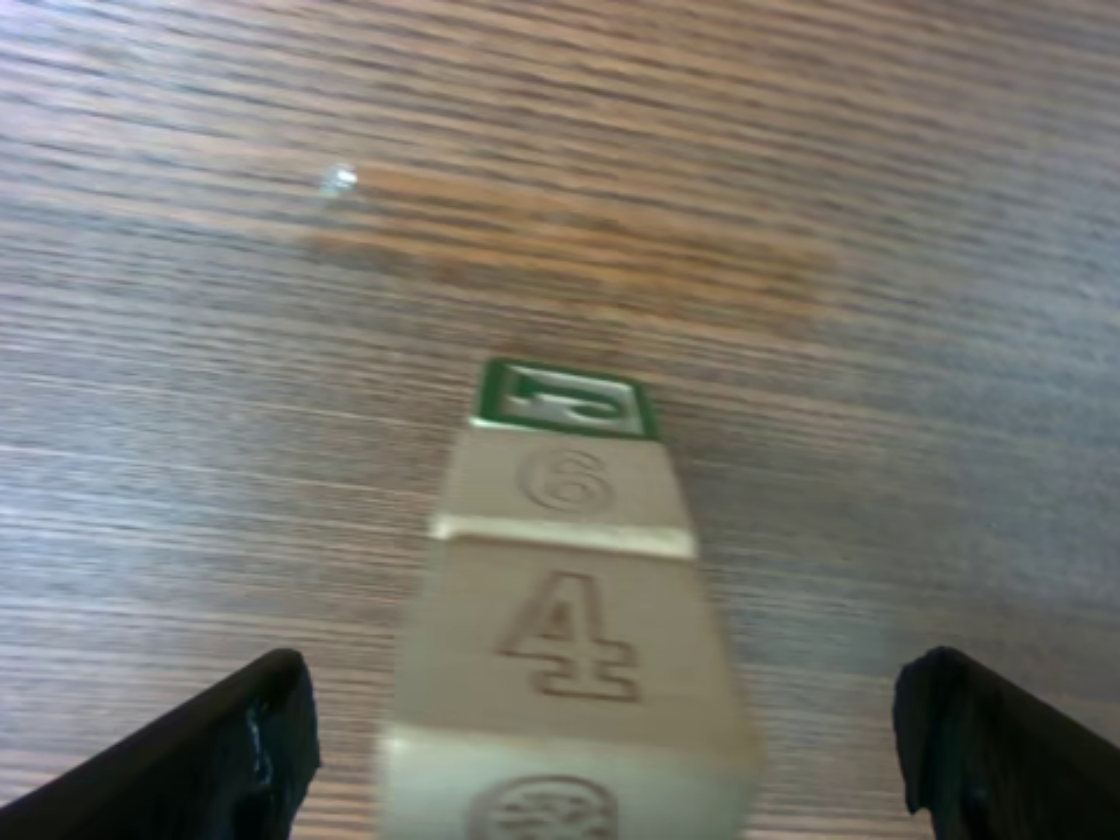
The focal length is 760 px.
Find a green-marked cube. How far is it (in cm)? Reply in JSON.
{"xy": [549, 397], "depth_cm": 12.9}
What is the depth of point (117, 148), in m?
0.121
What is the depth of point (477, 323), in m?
0.137
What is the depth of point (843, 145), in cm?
13.0
